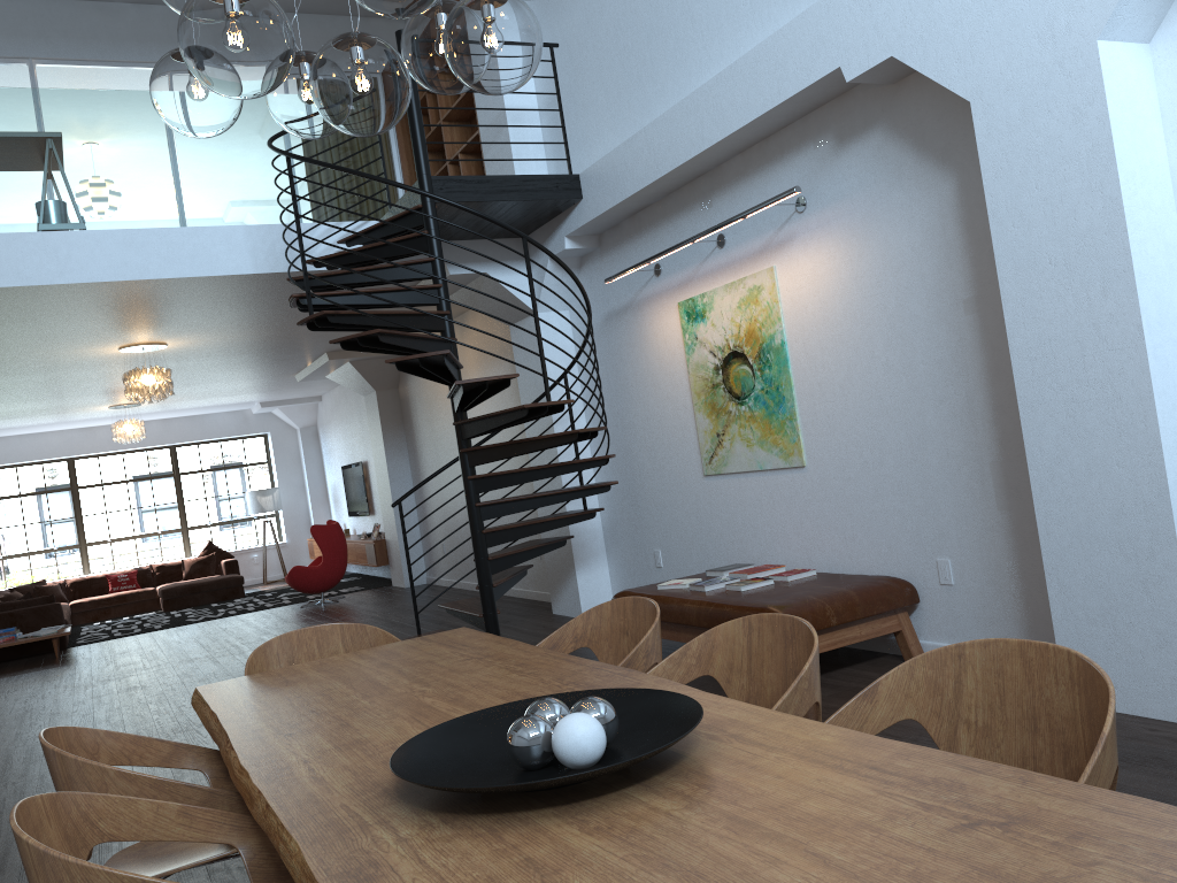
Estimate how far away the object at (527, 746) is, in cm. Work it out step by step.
Endpoints: (530, 715), (530, 770)
Actual span ≈ 10.2 cm
Span in the image = 770 - 715 = 55 px
Focal length ≈ 1020 px
Distance from the camera = focal length * actual span / span in the image = 1020 * 10.2 / 55 = 189.2 cm
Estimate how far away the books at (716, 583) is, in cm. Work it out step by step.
Endpoints: (691, 590), (735, 580)
Actual span ≈ 26.3 cm
Span in the image = sqrt((735 - 691)^2 + (590 - 580)^2) = 45 px
Distance from the camera = focal length * actual span / span in the image = 1020 * 26.3 / 45 = 596.1 cm
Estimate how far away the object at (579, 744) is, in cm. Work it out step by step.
Endpoints: (579, 712), (579, 769)
Actual span ≈ 10.4 cm
Span in the image = 769 - 712 = 57 px
Distance from the camera = focal length * actual span / span in the image = 1020 * 10.4 / 57 = 186.1 cm
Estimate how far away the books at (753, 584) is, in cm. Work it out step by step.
Endpoints: (726, 588), (774, 580)
Actual span ≈ 27.3 cm
Span in the image = sqrt((774 - 726)^2 + (588 - 580)^2) = 49 px
Distance from the camera = focal length * actual span / span in the image = 1020 * 27.3 / 49 = 568.3 cm
